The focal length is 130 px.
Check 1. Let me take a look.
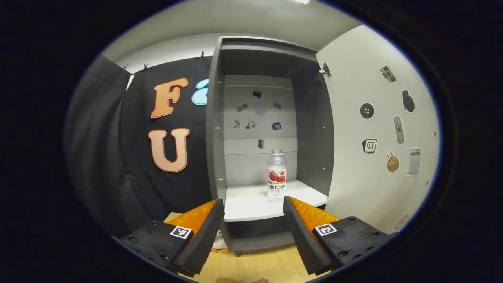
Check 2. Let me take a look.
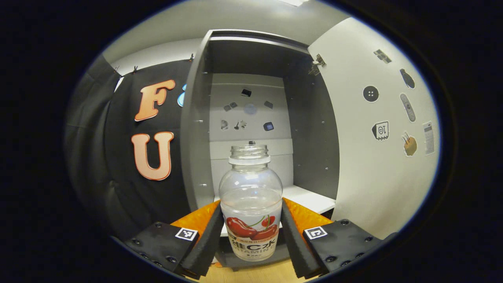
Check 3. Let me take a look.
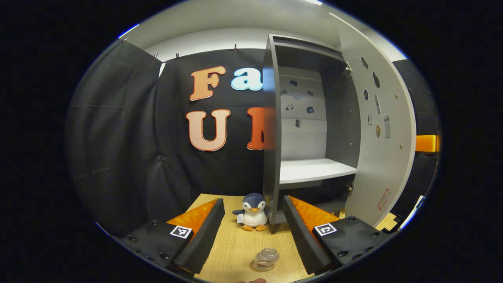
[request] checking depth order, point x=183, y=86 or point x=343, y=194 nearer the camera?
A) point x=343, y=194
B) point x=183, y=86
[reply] A)
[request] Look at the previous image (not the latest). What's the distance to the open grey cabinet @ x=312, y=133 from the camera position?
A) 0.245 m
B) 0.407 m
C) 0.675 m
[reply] B)
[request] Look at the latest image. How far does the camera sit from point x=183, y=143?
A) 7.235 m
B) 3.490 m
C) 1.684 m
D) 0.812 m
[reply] D)
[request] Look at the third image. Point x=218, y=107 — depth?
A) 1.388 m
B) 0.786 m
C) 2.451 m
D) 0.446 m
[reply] B)
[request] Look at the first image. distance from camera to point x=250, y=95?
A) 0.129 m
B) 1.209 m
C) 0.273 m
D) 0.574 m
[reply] D)
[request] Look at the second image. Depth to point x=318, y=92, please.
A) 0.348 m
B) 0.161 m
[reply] A)
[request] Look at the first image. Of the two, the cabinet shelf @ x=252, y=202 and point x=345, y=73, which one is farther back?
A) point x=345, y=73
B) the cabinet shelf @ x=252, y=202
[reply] B)
